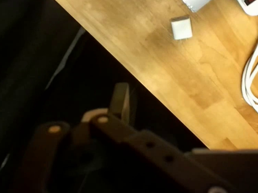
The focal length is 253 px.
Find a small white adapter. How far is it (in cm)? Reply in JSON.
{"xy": [181, 28], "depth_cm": 54.3}
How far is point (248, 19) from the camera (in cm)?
54.9
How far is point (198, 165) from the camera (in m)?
0.077
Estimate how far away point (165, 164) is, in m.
0.080
